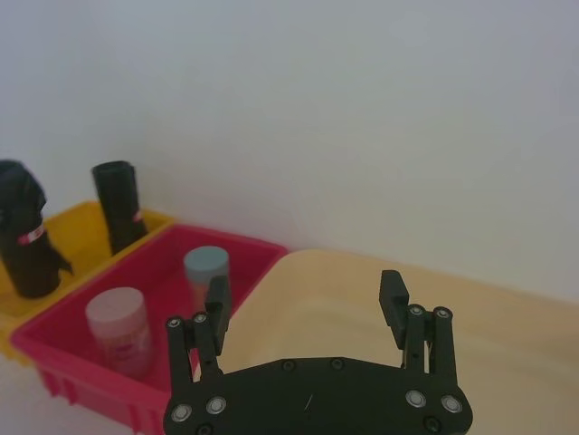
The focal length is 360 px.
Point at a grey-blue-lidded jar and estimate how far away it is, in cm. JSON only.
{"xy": [205, 263], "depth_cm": 39.1}
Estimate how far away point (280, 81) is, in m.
0.39
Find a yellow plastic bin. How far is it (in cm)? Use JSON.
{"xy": [77, 231], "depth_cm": 53.9}
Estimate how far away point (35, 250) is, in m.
0.39
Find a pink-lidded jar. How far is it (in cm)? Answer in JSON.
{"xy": [118, 319], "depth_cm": 31.1}
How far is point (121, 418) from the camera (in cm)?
30.2
